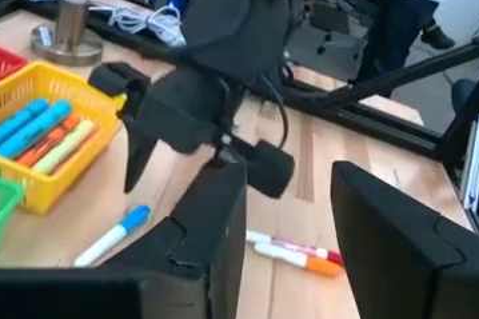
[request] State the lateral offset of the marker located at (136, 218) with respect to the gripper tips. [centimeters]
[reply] Left 11.5 centimeters
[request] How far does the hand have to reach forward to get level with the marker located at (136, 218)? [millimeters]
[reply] ~231 millimeters
